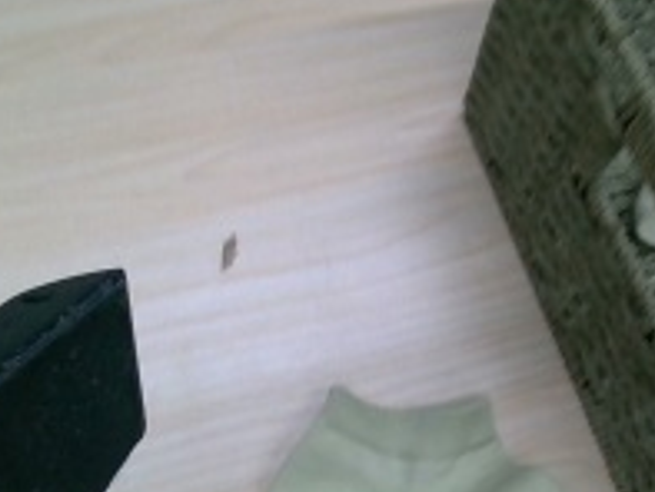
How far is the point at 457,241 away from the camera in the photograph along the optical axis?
31.4cm

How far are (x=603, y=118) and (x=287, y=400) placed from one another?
0.508 feet

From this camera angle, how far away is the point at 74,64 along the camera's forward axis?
34.7cm

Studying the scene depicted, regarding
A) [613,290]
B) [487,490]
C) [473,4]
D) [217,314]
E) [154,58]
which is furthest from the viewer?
[473,4]

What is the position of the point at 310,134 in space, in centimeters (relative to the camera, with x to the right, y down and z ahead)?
(-0.6, -5.0, 33.7)

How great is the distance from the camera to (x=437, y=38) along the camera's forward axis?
1.202 feet

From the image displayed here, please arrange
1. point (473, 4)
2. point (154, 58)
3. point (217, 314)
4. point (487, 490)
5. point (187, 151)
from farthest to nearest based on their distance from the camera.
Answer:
point (473, 4) > point (154, 58) > point (187, 151) > point (217, 314) > point (487, 490)

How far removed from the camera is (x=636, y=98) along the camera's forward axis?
20.9 cm

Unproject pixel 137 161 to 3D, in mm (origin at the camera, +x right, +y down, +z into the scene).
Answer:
(-78, -35, 326)

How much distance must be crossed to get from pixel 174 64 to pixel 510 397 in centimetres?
21.2

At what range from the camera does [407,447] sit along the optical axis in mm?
272

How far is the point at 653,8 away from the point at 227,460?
0.27 m

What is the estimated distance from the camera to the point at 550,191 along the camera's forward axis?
27.3 cm

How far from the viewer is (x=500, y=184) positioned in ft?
1.04

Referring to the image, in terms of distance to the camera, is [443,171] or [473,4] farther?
[473,4]

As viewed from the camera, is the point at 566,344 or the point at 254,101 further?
the point at 254,101

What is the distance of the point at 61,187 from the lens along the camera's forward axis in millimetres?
319

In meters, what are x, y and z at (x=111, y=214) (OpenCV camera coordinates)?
(-0.086, -0.012, 0.314)

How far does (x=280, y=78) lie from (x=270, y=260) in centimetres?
9.5

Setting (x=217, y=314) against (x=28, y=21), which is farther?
(x=28, y=21)

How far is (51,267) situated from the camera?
0.991 feet

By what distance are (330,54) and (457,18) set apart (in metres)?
0.07

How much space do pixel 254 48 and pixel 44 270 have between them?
0.14 metres
